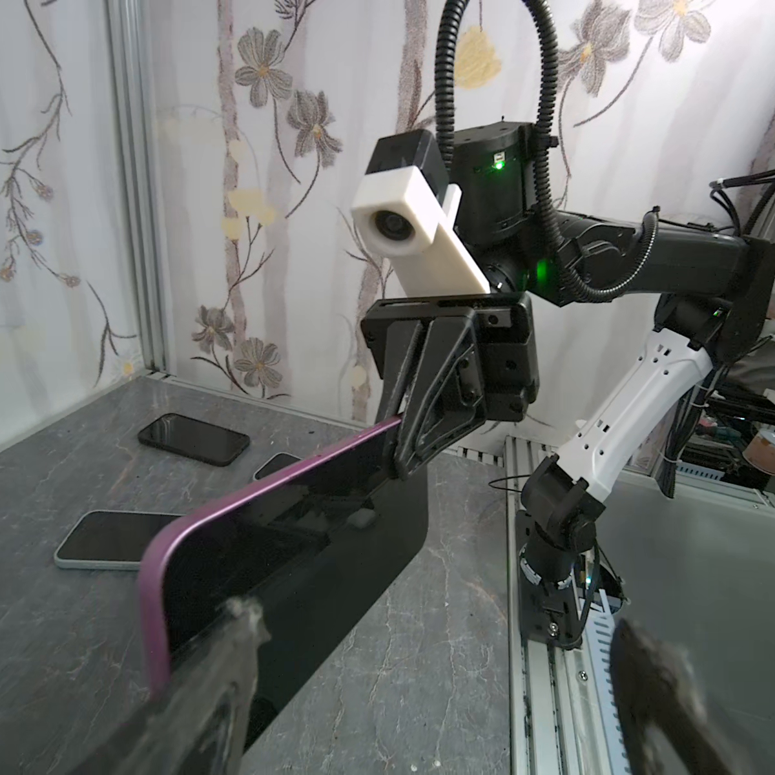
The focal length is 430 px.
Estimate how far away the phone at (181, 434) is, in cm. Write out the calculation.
Physical size ≈ 15.1 cm
Edge pixels: (148, 425), (240, 452)
Size in the image = √((240 − 148)² + (452 − 425)²) = 96 px
Depth = focal length × physical size ÷ size in the image = 430 × 15.1 ÷ 96 = 67.6 cm
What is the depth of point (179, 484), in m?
0.597
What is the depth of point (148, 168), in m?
0.753
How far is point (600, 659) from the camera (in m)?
0.482
